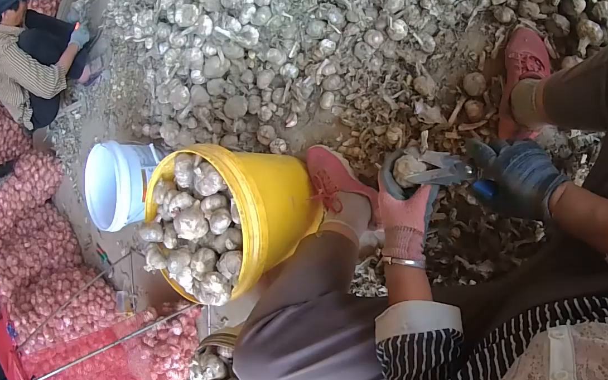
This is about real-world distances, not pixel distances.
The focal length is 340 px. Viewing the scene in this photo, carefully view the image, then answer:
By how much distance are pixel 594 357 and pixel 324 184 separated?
60.3 cm

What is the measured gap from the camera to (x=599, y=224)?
0.28m

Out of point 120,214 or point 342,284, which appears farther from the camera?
point 120,214

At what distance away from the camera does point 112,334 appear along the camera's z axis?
4.365ft

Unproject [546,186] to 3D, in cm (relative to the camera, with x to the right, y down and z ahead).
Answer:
(28.9, -1.0, 33.8)

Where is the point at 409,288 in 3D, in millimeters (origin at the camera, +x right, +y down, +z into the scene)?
(133, 127, 412)

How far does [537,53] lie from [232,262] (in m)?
0.69

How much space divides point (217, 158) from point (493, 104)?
0.53 m

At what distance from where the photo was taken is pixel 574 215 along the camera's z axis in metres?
0.30

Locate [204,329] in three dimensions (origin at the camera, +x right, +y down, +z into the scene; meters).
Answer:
(-0.365, 0.463, 1.085)

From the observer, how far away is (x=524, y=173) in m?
0.35

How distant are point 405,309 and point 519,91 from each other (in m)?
0.43

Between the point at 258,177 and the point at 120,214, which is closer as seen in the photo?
the point at 258,177

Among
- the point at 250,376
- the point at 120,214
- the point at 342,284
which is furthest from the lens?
the point at 120,214

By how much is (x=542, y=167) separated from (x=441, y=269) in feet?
1.30

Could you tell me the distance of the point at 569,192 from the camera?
0.31 m

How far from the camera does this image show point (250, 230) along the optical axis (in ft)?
1.81

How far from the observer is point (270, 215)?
601 millimetres

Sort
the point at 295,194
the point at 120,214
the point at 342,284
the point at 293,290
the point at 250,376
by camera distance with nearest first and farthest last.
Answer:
the point at 250,376
the point at 293,290
the point at 342,284
the point at 295,194
the point at 120,214

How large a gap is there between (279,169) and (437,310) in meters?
0.43

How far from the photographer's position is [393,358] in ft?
1.26

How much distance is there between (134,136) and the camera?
1.17 m
